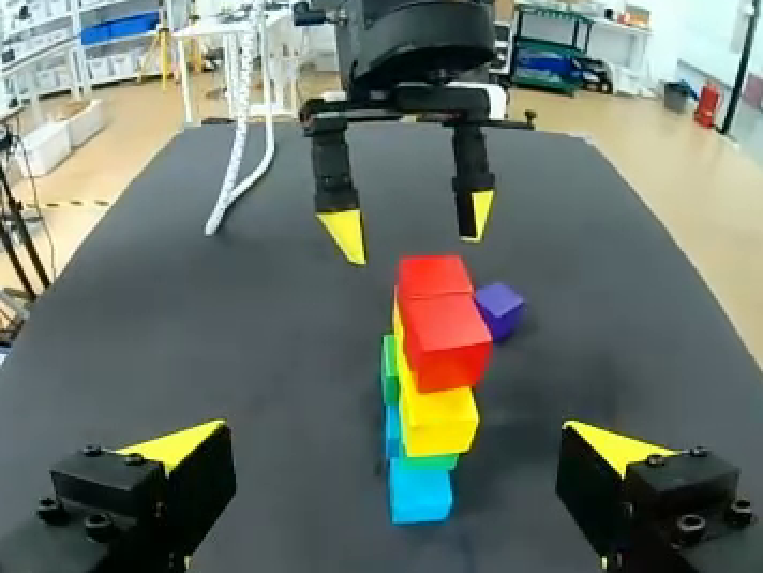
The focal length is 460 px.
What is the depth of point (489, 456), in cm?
26.5
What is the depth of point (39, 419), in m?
0.236
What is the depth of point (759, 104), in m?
3.228
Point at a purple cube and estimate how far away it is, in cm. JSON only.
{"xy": [500, 305], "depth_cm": 33.5}
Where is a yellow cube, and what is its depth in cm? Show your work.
Location: (438, 419)
Edges: (402, 402), (472, 397)
Span in pixels = sqrt((472 - 402)^2 + (402 - 397)^2) = 70 px
True span ≈ 3.2 cm
Depth = focal length * true span / span in pixels = 460 * 3.2 / 70 = 21.0 cm
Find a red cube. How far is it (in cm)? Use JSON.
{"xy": [449, 344], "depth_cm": 18.5}
